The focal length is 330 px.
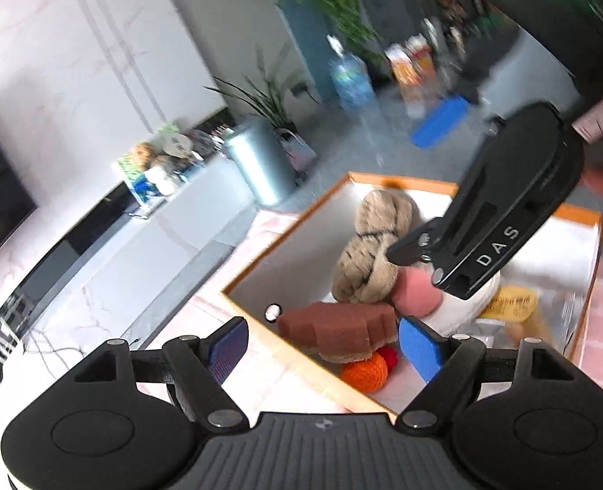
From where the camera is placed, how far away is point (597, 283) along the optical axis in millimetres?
220

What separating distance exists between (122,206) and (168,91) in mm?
654

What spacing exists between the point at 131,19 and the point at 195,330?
175.3 cm

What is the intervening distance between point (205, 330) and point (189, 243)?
1.165 m

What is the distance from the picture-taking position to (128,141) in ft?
4.790

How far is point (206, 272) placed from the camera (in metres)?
1.428

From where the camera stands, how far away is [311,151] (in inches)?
70.61

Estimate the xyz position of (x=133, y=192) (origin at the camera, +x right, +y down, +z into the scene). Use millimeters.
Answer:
(-860, -266, 1511)

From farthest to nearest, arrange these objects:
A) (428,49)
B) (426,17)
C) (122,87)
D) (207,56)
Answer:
(426,17)
(428,49)
(207,56)
(122,87)

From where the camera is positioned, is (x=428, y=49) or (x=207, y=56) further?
(x=428, y=49)

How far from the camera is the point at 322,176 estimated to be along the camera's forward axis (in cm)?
164.2

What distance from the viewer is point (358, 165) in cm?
156.9

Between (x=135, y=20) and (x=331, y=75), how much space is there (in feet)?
4.828

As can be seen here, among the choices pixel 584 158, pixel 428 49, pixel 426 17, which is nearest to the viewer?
pixel 584 158

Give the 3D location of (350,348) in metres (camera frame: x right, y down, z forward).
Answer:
(0.036, 0.078, 0.239)

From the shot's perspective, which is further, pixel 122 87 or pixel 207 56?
pixel 207 56

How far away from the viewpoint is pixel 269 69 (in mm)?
1958

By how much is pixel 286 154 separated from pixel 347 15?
145.0 cm

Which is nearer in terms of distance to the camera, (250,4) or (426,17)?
(250,4)

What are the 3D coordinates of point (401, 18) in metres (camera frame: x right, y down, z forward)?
(0.851, -2.020, 2.331)

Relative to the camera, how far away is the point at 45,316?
113.7 cm

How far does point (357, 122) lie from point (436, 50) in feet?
5.085

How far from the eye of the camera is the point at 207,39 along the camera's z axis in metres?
1.641
